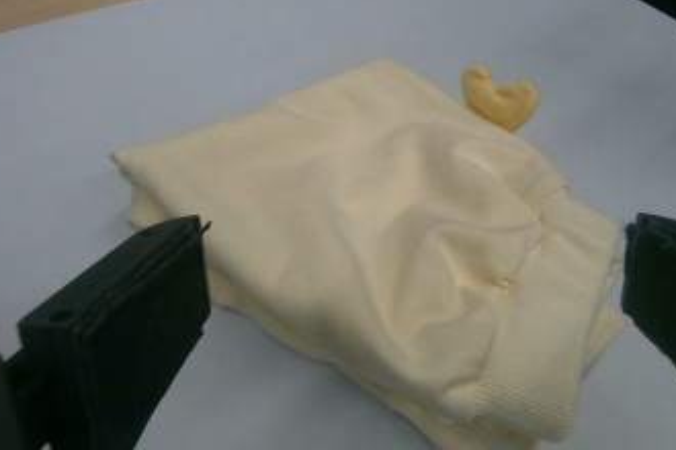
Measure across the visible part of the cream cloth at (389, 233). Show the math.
Real span: about 18.1 cm
Edge pixels: (218, 122), (587, 362)
Apparent span = sqrt((587 - 218)^2 + (362 - 122)^2) = 440 px
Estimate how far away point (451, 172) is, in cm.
19.9
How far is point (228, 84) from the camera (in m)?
0.277
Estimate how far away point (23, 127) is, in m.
0.235
